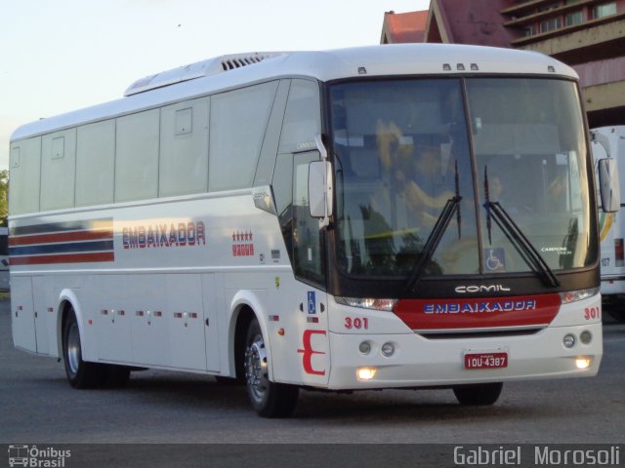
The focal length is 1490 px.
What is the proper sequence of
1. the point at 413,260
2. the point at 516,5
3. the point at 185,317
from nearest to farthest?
1. the point at 413,260
2. the point at 185,317
3. the point at 516,5

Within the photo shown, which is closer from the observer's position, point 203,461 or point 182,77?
point 203,461

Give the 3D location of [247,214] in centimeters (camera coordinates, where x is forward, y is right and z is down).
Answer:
(1384, -60, -19)

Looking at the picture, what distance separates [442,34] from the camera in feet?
189

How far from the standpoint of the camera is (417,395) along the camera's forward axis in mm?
15734

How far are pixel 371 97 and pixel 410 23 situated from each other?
173 ft

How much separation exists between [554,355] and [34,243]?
30.4 ft

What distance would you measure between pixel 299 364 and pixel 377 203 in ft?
5.08

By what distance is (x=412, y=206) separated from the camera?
40.4 feet

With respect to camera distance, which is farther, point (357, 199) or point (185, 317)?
point (185, 317)

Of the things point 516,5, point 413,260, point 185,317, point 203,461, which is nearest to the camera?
point 203,461

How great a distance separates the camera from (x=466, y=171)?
40.8ft

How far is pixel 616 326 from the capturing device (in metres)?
27.3

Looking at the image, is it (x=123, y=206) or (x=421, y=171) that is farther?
(x=123, y=206)

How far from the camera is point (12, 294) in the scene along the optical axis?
20812 mm

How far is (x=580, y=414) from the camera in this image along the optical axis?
42.0ft

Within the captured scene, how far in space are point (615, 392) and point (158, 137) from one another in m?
5.50

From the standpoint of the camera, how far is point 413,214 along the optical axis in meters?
12.3

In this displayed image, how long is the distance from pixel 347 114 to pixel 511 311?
2132 mm

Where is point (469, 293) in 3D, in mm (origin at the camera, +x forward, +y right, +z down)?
(12258, 1288, 493)

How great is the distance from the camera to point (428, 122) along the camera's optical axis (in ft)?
41.1

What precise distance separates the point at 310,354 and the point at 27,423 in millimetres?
2901

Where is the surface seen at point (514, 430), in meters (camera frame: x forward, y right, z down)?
(11.73, 1.59, 1.55)
